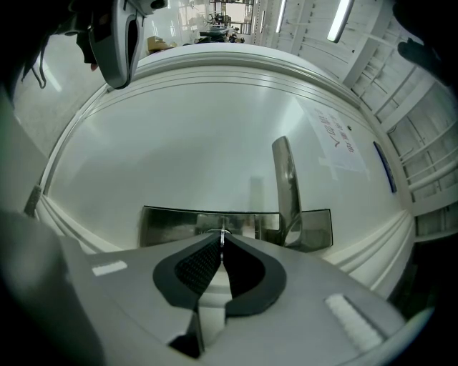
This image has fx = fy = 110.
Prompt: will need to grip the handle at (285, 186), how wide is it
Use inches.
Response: The true width of the handle at (285, 186) is 0.9 in.

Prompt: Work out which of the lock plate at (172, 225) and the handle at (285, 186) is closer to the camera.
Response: Out of the lock plate at (172, 225) and the handle at (285, 186), closest to the camera is the handle.

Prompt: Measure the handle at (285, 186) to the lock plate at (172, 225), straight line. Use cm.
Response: The Euclidean distance from the handle at (285, 186) to the lock plate at (172, 225) measures 15.5 cm.

